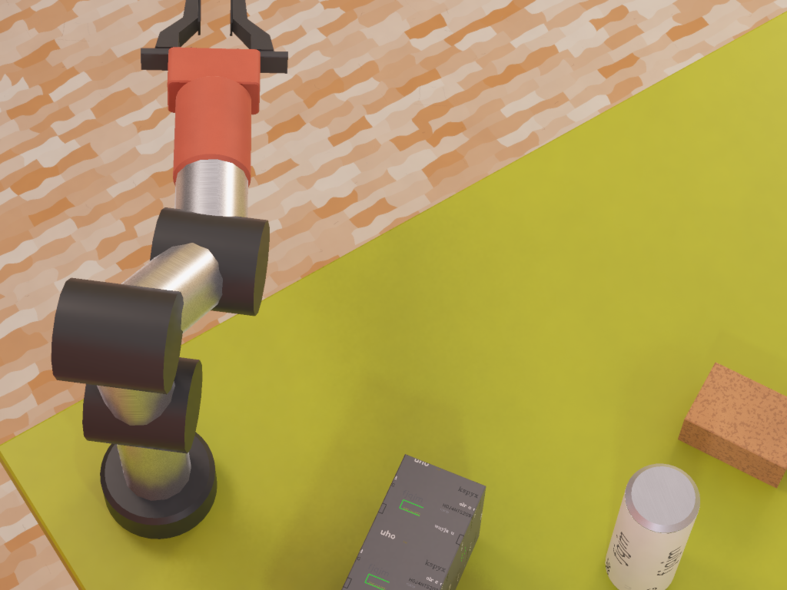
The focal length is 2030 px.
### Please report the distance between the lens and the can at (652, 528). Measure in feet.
4.6

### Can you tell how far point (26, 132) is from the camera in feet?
8.4

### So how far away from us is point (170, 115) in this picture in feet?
8.5

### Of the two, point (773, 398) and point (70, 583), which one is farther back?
point (70, 583)

